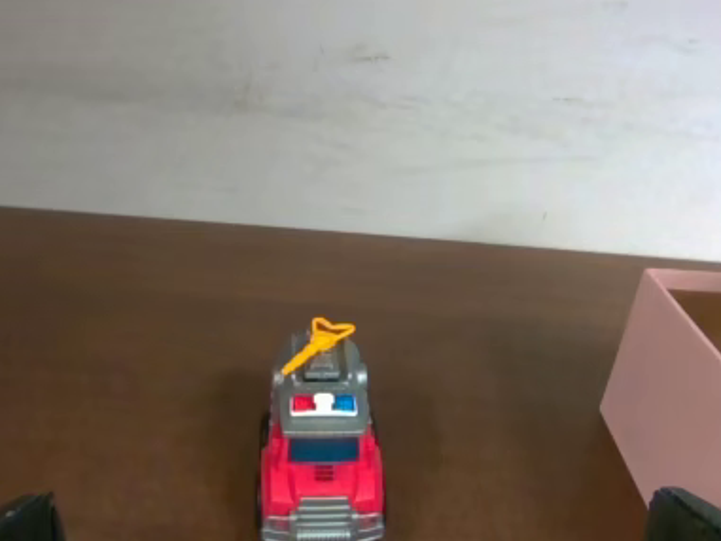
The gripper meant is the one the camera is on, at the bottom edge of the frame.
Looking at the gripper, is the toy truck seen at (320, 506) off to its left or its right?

left

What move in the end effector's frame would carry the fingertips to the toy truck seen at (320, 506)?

left 1.7 cm / down 13.0 cm / forward 13.9 cm

